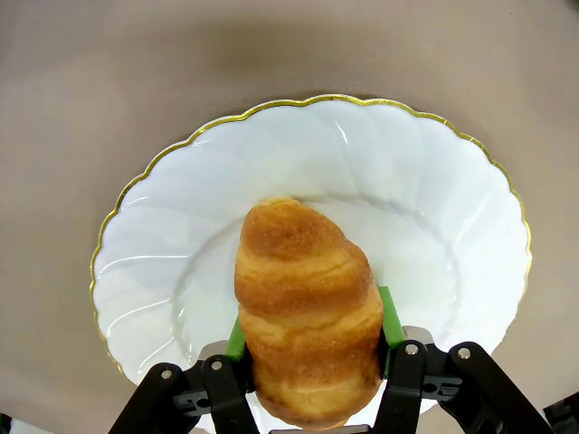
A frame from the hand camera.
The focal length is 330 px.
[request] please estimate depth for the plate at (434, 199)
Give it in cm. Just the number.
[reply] 11.9
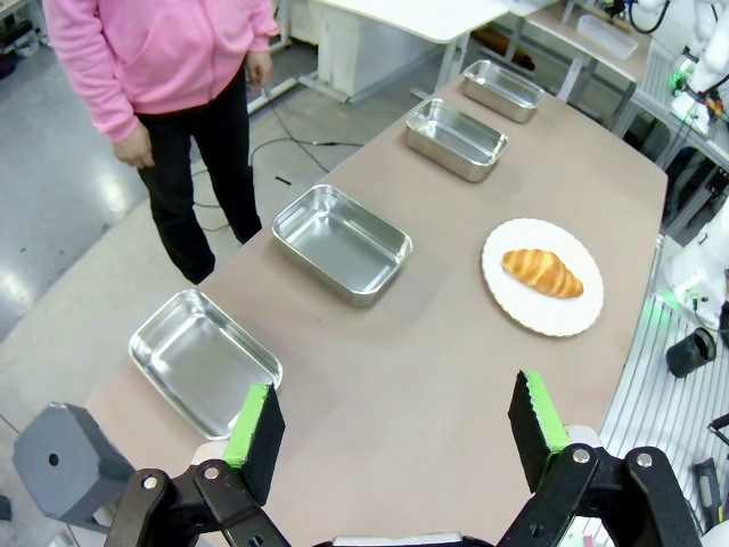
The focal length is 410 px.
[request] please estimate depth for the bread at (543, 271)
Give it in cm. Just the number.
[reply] 60.3
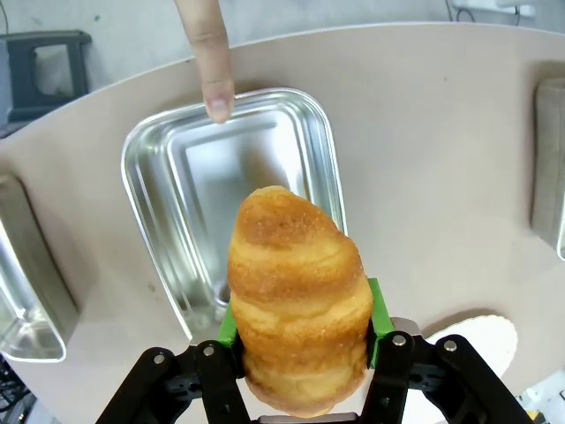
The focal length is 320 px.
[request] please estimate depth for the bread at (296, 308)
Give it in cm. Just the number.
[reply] 10.0
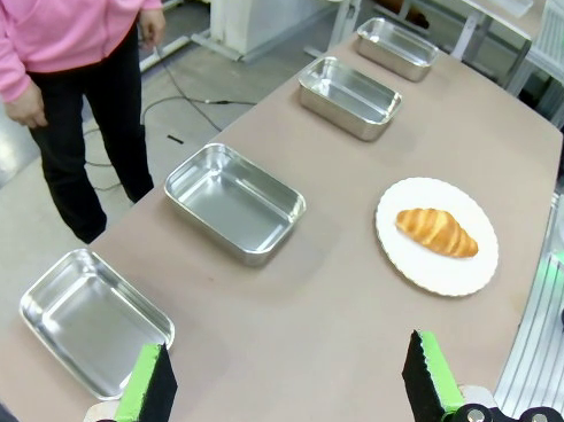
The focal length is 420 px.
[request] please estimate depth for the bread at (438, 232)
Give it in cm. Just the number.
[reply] 61.8
